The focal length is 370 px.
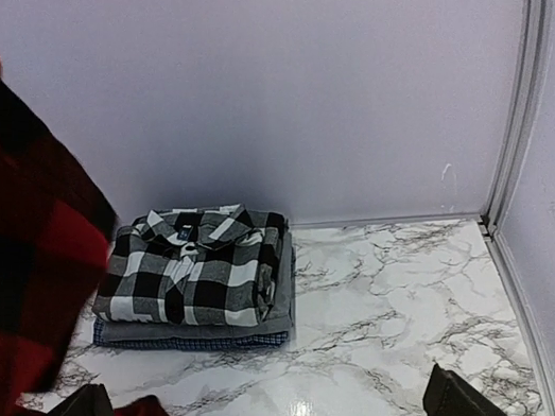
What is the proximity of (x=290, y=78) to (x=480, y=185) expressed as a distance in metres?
0.372

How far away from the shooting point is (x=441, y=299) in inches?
18.58

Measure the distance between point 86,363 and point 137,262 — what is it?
0.182m

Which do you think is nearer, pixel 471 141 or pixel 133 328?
pixel 133 328

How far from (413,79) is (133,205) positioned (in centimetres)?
51.3

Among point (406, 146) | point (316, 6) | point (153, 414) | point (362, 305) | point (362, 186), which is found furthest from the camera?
point (362, 186)

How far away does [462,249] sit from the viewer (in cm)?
53.4

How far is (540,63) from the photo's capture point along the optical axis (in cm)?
39.5

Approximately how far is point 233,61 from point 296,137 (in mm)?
145

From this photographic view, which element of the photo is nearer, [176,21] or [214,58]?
[176,21]

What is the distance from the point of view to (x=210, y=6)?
416mm

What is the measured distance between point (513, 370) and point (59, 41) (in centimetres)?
77.2

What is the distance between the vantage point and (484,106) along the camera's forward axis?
48.0 centimetres

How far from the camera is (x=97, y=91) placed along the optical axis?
494 mm

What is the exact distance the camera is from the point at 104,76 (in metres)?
0.479

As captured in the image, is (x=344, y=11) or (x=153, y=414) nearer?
(x=153, y=414)

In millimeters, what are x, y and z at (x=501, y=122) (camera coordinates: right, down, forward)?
(352, -136, 492)

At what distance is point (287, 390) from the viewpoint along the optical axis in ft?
1.330

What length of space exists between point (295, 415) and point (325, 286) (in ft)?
0.646

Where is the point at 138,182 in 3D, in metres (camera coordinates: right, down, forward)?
(-0.239, -0.046, 0.600)

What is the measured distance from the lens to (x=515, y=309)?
43.5 cm

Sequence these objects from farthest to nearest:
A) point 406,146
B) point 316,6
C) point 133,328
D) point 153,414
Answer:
point 406,146 → point 133,328 → point 316,6 → point 153,414

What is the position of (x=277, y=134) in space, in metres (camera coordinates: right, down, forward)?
(0.000, -0.109, 0.534)
